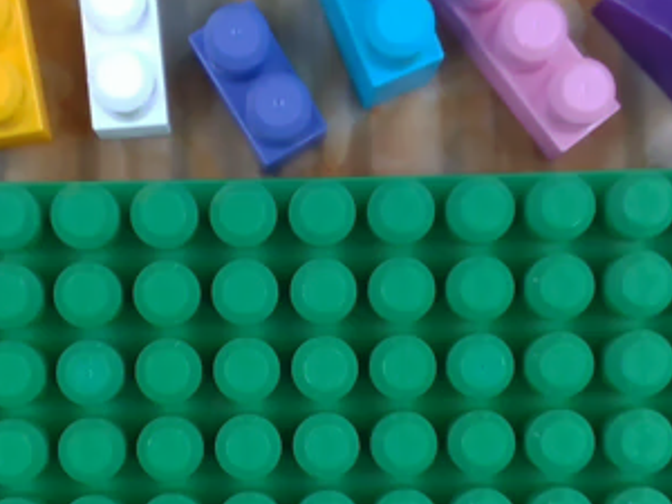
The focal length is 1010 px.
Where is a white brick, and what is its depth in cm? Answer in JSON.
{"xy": [122, 41], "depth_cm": 41.4}
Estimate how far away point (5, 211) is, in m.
0.403
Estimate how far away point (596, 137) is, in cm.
44.4
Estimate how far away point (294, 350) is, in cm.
41.6
